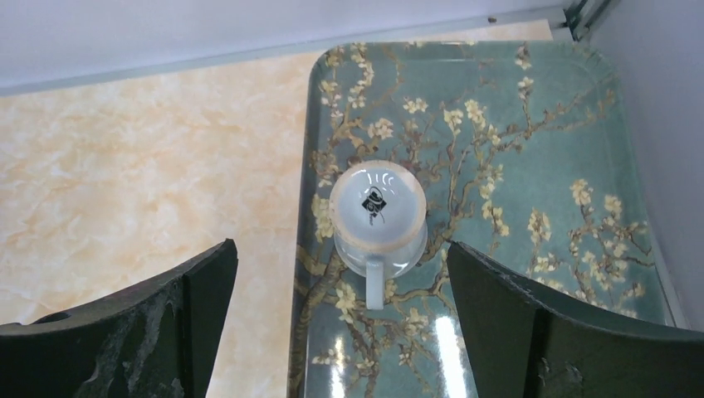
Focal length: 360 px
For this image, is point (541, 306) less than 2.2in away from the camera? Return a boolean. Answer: False
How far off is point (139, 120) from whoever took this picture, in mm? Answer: 393mm or so.
